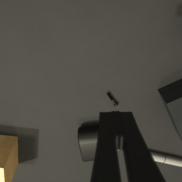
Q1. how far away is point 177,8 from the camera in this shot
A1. Roughly 18.1 centimetres from the viewpoint.

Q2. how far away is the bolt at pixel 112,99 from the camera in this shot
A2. Roughly 22.3 centimetres from the viewpoint.

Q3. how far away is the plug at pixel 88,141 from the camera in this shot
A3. Roughly 22.4 centimetres from the viewpoint.

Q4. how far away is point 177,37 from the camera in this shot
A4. Roughly 19.4 centimetres from the viewpoint.

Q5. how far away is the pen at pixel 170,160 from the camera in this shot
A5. Roughly 26.2 centimetres from the viewpoint.

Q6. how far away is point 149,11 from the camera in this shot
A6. Roughly 18.2 centimetres from the viewpoint.

